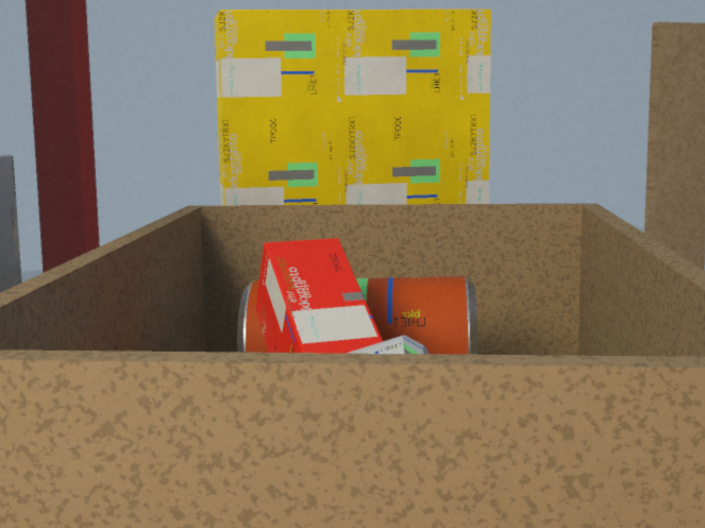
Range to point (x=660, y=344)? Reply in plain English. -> About 40.8 centimetres from the camera.
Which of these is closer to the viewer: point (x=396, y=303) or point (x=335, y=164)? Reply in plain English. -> The closer one is point (x=396, y=303).
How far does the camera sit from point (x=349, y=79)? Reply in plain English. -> That's 66.5 centimetres.
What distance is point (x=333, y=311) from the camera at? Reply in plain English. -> Maybe 43.4 centimetres.
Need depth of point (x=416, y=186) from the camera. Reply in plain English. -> About 68.6 centimetres from the camera.
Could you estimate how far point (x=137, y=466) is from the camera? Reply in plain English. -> Point (x=137, y=466) sits about 26.4 centimetres away.
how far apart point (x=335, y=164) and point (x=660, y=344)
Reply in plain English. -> roughly 31.6 centimetres
